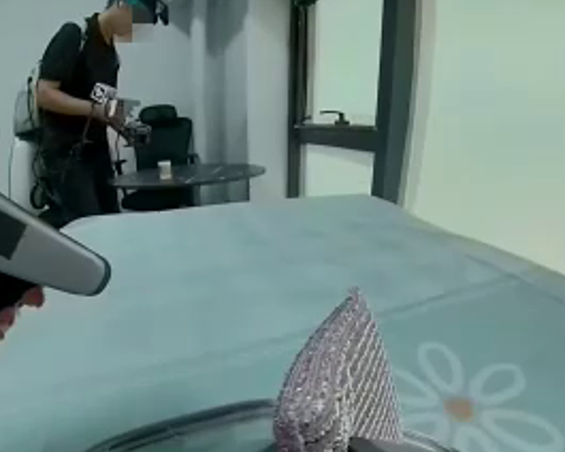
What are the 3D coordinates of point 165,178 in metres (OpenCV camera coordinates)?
(-0.549, -0.232, 1.511)

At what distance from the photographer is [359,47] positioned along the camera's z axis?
54.94 inches

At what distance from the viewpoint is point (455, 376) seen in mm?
223

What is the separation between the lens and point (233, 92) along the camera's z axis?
7.095 ft

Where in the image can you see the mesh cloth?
[329, 369]

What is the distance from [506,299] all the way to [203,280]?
38.7 cm

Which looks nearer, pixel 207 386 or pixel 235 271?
pixel 207 386

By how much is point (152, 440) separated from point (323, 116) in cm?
176.3

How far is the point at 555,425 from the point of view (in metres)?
0.159

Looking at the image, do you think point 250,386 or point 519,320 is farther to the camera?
point 519,320

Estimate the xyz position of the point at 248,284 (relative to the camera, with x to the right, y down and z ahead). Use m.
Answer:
(-0.043, 0.071, 0.392)

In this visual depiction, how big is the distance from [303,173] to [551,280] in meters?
1.760

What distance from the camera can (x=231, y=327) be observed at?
1.004 ft

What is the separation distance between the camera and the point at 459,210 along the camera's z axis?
3.225 feet

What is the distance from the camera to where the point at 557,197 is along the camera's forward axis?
25.90 inches

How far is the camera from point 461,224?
0.979 meters

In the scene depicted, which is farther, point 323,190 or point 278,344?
point 323,190

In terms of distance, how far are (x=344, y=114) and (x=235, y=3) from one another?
1181 mm
